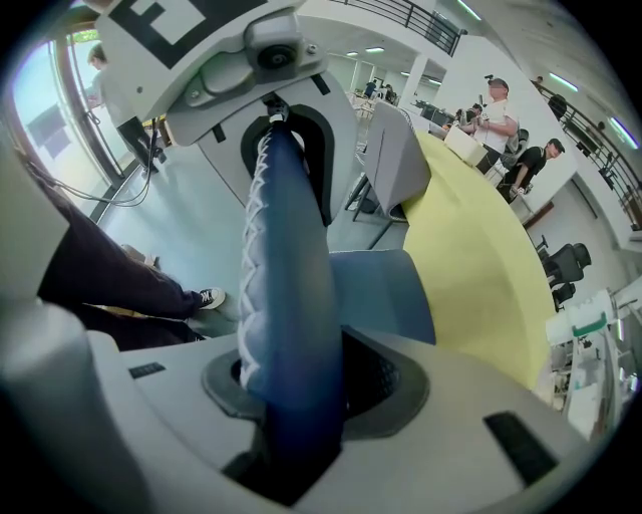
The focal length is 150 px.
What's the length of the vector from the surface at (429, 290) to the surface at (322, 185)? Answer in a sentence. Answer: I get 49.5 cm.
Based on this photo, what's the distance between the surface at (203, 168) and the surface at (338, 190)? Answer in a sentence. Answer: The distance is about 206.6 cm.
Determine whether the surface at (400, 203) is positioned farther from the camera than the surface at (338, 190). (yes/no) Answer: Yes
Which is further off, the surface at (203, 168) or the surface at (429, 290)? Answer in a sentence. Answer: My answer is the surface at (203, 168).
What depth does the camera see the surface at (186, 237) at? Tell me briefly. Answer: Approximately 93.9 cm.
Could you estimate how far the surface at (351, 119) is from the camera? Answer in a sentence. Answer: That's 8.8 cm.
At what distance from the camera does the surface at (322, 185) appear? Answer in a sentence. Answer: Its depth is about 11.1 cm.
